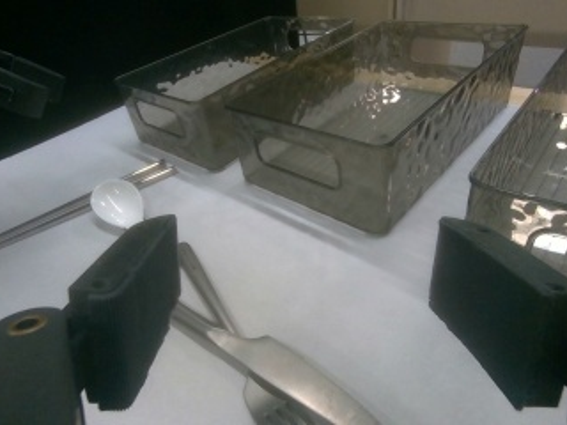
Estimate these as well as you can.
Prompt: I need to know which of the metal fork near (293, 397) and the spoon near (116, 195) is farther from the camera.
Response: The spoon.

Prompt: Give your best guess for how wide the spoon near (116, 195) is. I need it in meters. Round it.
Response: Approx. 0.05 m.

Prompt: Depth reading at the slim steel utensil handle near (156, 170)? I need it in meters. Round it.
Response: Approx. 0.41 m.

